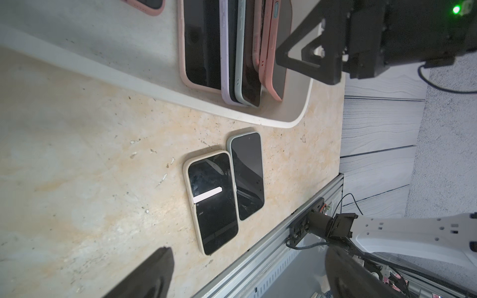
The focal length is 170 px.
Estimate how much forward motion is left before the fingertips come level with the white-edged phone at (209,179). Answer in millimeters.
140 millimeters in the pointing direction.

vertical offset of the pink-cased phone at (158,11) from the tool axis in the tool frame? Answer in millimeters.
It's 135 millimeters up.

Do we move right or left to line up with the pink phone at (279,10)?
Pretty sure it's right.

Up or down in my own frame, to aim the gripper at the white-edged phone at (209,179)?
It's down.

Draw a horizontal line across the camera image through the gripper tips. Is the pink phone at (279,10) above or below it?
In the camera image, the pink phone at (279,10) is above the gripper tips.

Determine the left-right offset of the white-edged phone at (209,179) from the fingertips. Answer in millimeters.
49 millimeters left, roughly.

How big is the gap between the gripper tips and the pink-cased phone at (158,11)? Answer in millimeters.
approx 222 millimeters

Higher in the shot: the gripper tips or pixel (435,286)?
In the shot, the gripper tips appear higher than pixel (435,286).

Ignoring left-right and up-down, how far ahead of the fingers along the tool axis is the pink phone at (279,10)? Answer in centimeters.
Close to 21.8 centimeters.

